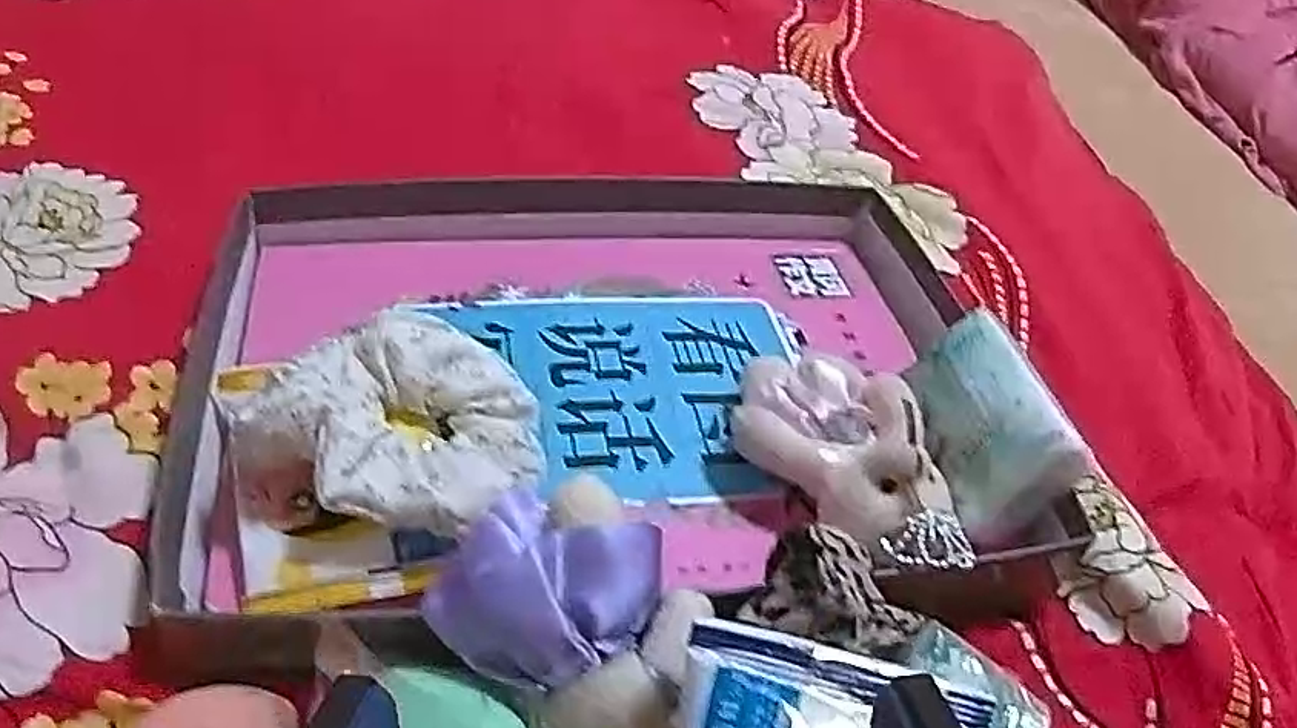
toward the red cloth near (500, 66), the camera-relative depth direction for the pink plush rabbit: farther
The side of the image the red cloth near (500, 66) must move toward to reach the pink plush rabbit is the right.
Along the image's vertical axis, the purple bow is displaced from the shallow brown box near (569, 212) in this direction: down.
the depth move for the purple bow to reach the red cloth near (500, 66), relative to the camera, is farther
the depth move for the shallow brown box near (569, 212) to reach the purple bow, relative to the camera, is closer
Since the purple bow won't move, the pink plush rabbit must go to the left in the image to meet it.
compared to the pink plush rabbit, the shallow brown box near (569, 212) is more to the left in this shot.
